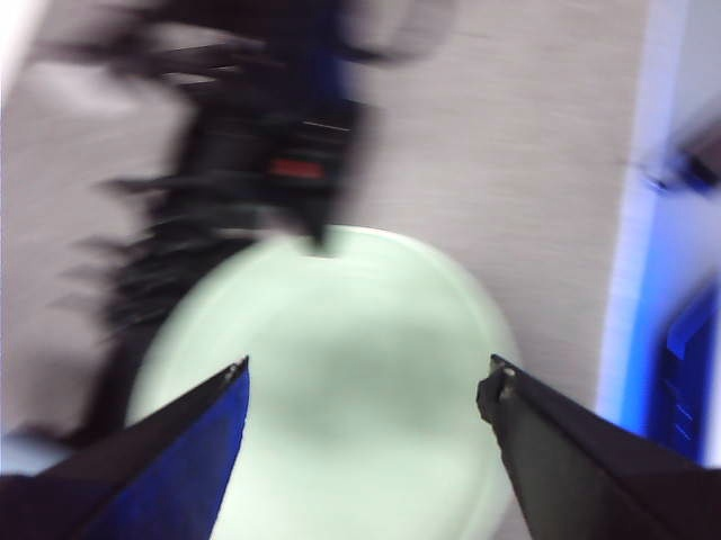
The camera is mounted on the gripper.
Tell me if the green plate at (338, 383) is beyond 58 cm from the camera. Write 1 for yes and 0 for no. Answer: 0
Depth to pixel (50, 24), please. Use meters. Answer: 0.687 m
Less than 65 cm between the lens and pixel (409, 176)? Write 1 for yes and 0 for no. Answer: 1
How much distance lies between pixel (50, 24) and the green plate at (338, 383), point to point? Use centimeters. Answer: 67.9 cm
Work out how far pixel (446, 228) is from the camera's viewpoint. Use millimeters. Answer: 350 mm
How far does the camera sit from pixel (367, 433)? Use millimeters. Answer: 307 mm
